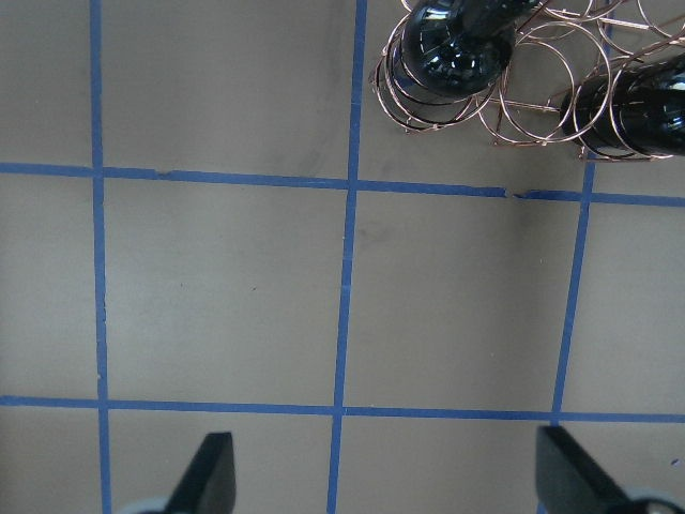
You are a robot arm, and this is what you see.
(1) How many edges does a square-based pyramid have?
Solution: Eight edges
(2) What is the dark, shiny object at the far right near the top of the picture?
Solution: A dark bottle
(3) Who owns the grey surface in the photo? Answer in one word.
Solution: Unknown
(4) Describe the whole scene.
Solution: A flat grey surface is marked with a grid of blue lines. At the top right, a copper-coloured wire rack holds two dark, shiny bottles. Two dark gripper fingers show at the bottom edge.
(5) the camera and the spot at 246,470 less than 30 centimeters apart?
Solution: No.
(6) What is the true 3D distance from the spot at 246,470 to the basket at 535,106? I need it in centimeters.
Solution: Just about 47.9 centimeters.
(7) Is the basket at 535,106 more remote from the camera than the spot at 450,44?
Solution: Yes.
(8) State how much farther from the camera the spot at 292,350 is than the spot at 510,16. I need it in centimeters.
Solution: by 27.5 centimeters
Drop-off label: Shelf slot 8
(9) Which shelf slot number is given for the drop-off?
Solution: The drop-off is shelf slot 8.
